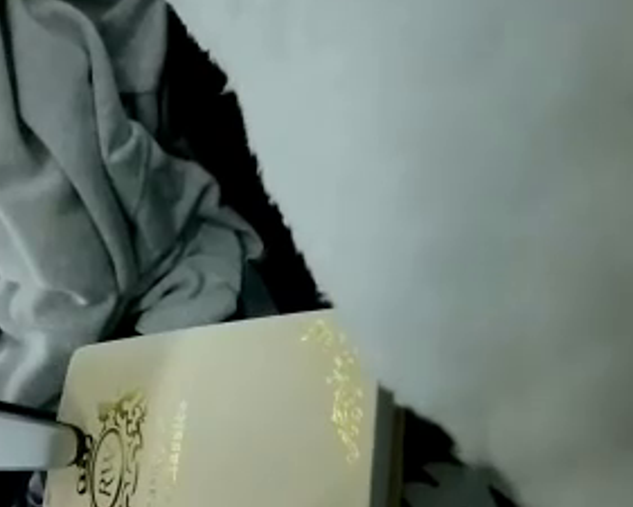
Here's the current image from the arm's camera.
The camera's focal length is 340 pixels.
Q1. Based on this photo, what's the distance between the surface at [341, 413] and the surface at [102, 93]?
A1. 24.4 centimeters.

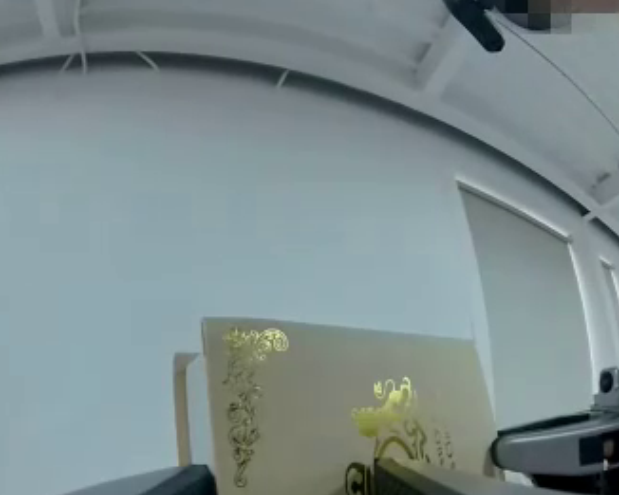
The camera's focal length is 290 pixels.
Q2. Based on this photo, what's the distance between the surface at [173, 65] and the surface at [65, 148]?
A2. 75.3 centimeters.

